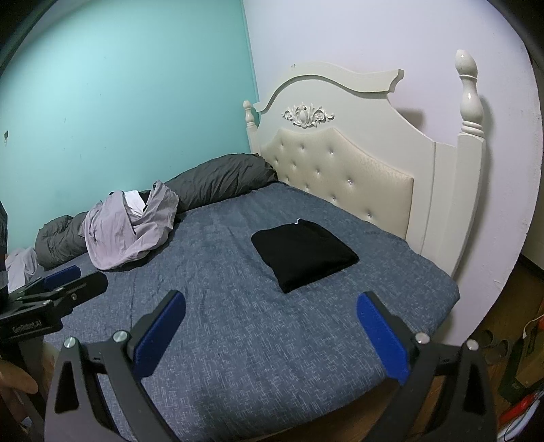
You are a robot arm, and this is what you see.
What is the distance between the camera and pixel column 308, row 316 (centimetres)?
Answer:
42.8 cm
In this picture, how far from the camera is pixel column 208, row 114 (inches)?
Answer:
49.5 in
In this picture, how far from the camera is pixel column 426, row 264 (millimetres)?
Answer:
442 mm
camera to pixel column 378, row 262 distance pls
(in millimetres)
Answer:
504 mm
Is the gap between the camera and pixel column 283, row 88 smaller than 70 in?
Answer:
yes
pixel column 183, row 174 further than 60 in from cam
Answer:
no
